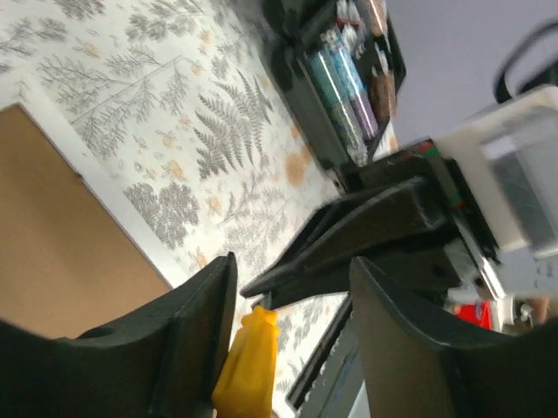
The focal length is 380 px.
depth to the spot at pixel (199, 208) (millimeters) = 390
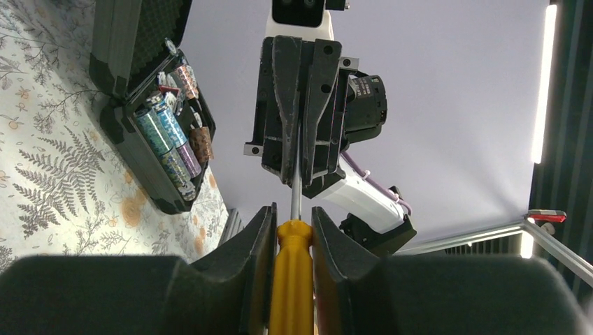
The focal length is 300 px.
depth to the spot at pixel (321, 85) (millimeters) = 213
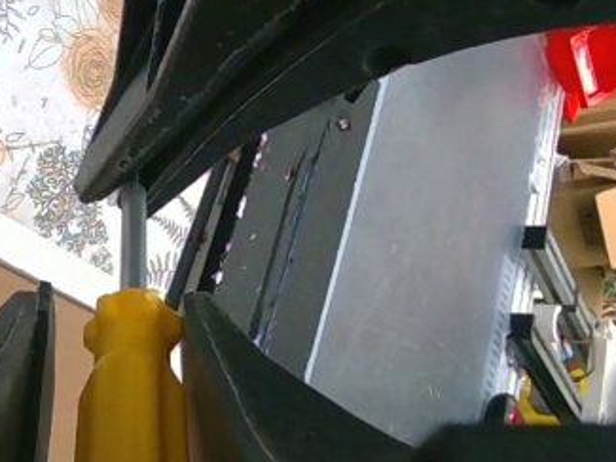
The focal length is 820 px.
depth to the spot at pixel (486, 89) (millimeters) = 905
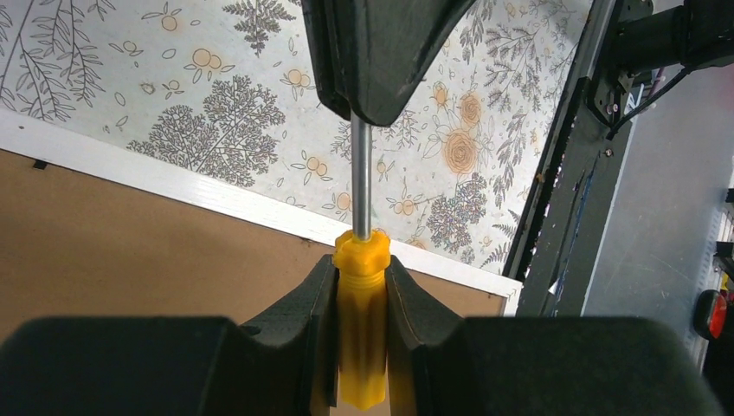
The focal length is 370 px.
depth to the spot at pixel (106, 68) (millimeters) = 202
